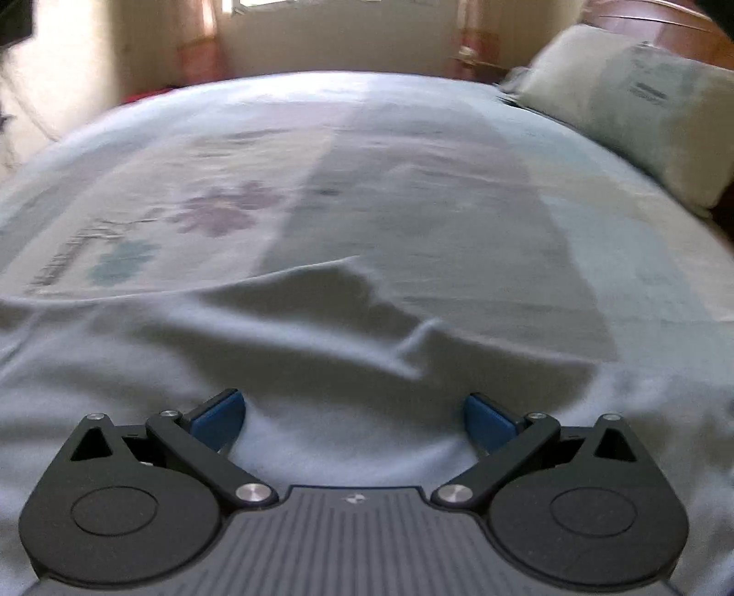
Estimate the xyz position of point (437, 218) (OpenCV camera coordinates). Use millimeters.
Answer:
(64, -78, 262)

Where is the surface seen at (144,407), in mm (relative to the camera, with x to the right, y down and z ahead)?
(-104, 45, 140)

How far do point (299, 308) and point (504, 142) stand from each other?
0.421 metres

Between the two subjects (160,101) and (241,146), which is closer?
(241,146)

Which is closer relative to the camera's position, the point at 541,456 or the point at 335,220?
the point at 541,456

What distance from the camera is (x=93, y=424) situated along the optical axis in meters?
0.068

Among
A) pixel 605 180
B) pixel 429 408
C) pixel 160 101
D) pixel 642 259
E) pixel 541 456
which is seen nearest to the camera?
pixel 541 456

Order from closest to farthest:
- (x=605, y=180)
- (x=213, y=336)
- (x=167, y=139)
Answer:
(x=213, y=336) < (x=605, y=180) < (x=167, y=139)

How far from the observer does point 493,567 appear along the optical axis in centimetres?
3.8

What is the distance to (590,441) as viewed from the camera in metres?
0.065

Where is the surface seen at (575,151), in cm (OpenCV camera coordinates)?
(36.2, -27.2, 43.4)

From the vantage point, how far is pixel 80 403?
0.456 feet

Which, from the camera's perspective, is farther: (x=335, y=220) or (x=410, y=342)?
(x=335, y=220)

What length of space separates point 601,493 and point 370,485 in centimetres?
8.8

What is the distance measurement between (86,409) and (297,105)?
620 millimetres

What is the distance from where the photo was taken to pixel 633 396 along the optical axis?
0.122 m

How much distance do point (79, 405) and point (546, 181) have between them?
46.6 centimetres

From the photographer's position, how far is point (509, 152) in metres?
0.386

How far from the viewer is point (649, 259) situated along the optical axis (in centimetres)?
23.9

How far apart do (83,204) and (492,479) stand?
0.497 metres

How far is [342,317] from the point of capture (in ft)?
0.549

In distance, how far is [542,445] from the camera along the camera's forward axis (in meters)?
0.070

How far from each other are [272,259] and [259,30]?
2364mm
